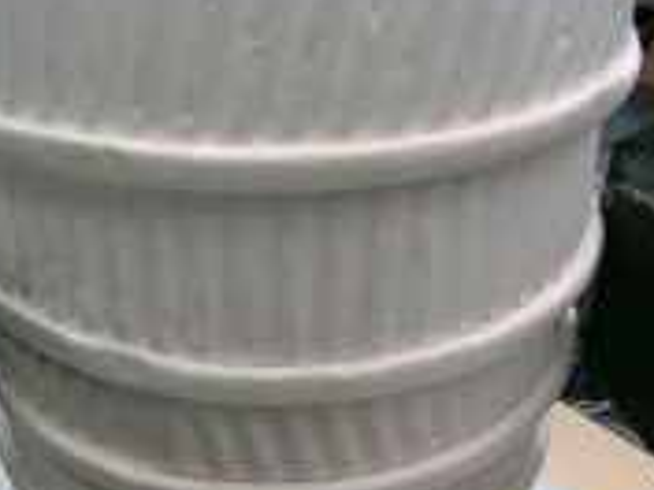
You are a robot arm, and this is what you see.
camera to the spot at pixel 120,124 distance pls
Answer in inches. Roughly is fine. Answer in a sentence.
The estimated depth of the spot at pixel 120,124 from the camera is 2 inches.
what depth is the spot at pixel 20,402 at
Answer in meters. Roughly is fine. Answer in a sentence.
Measured from the camera, the spot at pixel 20,402 is 0.08 meters away.
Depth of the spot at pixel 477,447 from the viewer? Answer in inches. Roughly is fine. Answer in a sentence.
The range from the camera to the spot at pixel 477,447 is 3 inches.
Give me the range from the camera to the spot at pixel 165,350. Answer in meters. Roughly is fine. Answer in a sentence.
Seen from the camera, the spot at pixel 165,350 lies at a depth of 0.06 meters.
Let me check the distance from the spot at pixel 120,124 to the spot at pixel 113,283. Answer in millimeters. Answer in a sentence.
The spot at pixel 120,124 and the spot at pixel 113,283 sit about 14 millimeters from each other.
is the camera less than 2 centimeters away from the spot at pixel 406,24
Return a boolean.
False
